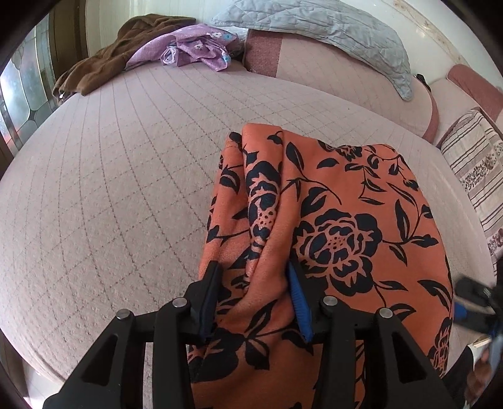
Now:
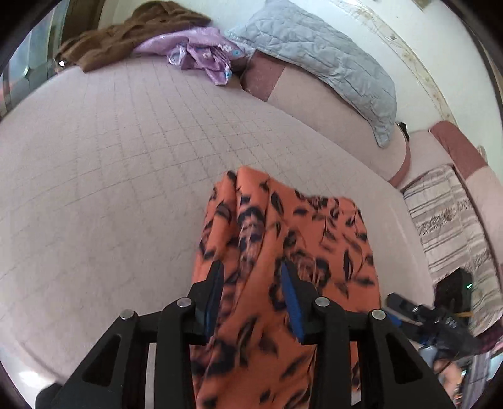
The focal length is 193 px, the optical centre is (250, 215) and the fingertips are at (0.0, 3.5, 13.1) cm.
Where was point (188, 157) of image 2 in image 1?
[195, 136]
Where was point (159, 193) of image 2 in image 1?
[164, 175]
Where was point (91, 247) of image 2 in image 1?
[92, 242]
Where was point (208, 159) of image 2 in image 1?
[217, 134]
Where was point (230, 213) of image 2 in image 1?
[238, 179]
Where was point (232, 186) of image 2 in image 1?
[236, 148]
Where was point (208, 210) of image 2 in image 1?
[216, 181]
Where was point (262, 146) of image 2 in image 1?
[277, 114]
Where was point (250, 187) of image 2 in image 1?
[257, 143]
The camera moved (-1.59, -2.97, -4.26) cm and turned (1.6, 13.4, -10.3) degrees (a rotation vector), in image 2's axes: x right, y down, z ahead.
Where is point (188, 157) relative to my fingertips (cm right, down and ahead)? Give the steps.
Match in image 1: (195, 136)
Lens distortion: too large to triangulate
Estimated depth ≈ 24.6 cm
Right of the camera ≈ -8.5 cm
Down from the camera ≈ -7.9 cm
Offset = (right, down, depth) - fingertips = (-8.5, -7.9, 24.6) - (0.0, 3.5, 13.1) = (-8.5, -11.4, 11.5) cm
If I closed now, would that point be between the fingertips? no
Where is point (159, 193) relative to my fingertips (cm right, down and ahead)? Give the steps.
Match in image 1: (164, 175)
Lens distortion: small
With the camera's turn undone = (164, 175) rotated by (-1.6, -13.4, 10.3) degrees = (113, 154)
Parallax in x = 113 - 159 = -46 px
Pixels from centre = 113 - 250 = -137 px
Depth = (focal length × move right - pixels from centre × move ahead) / parallax = (193 × (-1.59) - (-137) × (-4.26)) / (-46) = (-306.87 - 583.62) / (-46) = -890.49 / (-46) = 19.4 cm
Right of the camera ≈ -10.0 cm
Down from the camera ≈ -2.3 cm
Offset = (right, down, depth) - fingertips = (-10.0, -2.3, 19.4) - (0.0, 3.5, 13.1) = (-10.0, -5.8, 6.3) cm
If I closed now, would that point be between the fingertips? no
